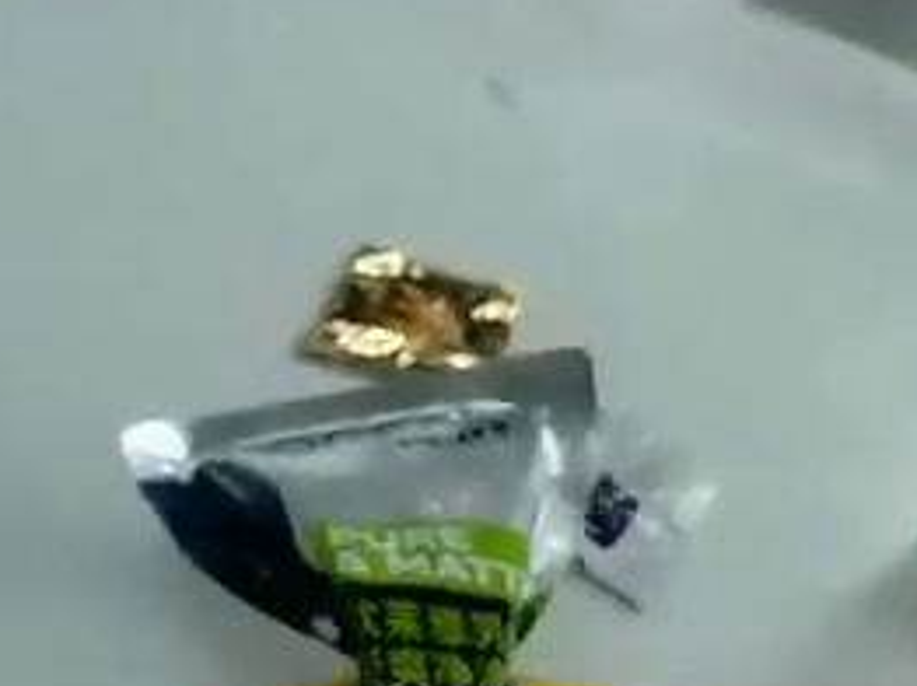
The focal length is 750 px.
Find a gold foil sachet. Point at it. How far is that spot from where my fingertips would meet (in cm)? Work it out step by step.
Where the fingertips would meet: at (389, 655), depth: about 12.4 cm
Gold foil sachet: at (397, 313), depth: about 25.7 cm
Ahead = object depth - fingertip depth = 25.7 - 12.4 = 13.3 cm
Right of the fingertips: about 0.0 cm
Down from the fingertips: about -7.0 cm
Total distance = sqrt(ahead^2 + right^2 + down^2) = sqrt(13.3^2 + 0.0^2 + (-7.0)^2) = 15.0 cm
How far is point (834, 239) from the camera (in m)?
0.377
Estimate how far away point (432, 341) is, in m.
0.249
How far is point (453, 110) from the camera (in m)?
0.396
